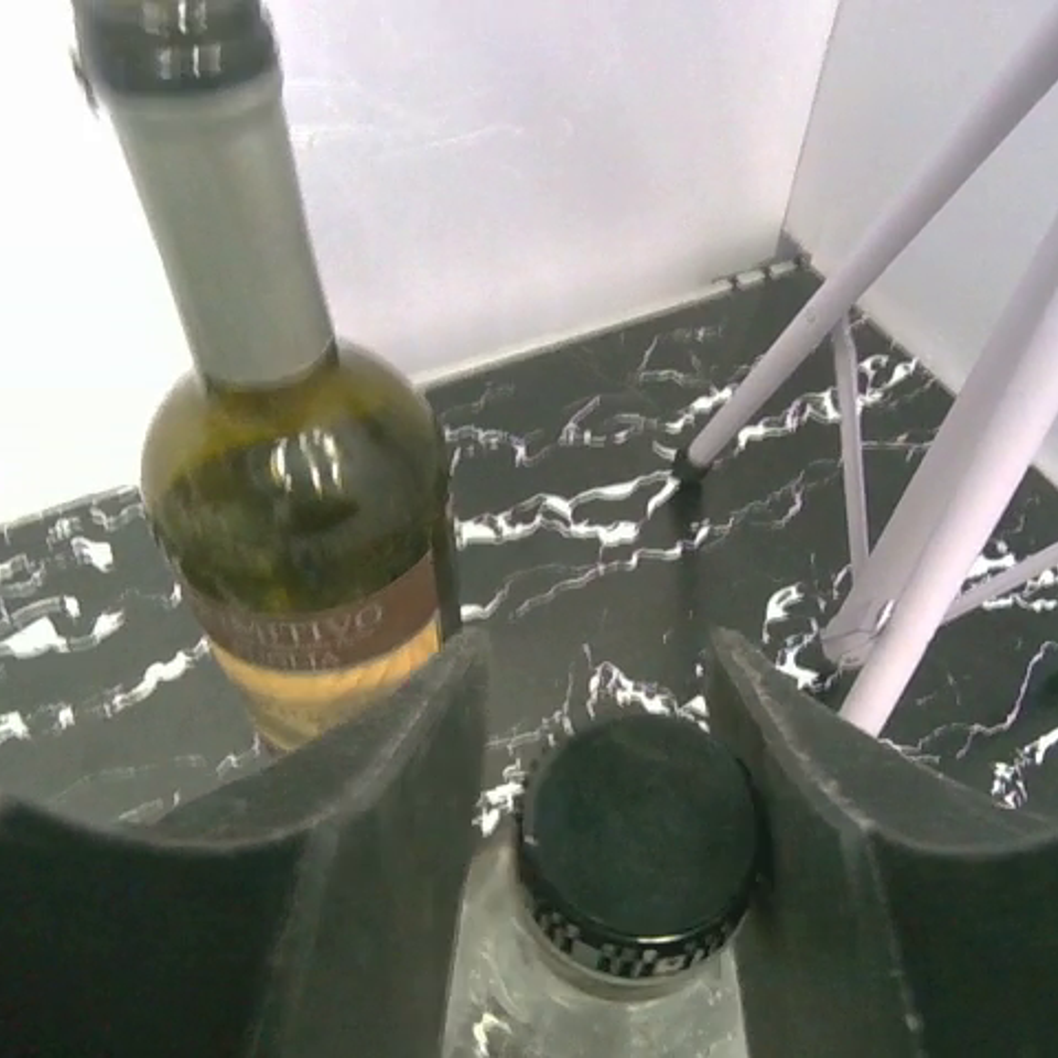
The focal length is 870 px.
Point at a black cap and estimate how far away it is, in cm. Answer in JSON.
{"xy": [635, 816], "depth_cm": 10.6}
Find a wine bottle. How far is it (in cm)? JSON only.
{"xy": [292, 483], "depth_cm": 18.9}
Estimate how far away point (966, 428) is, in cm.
27.4
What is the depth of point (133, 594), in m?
0.395
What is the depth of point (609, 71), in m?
0.469
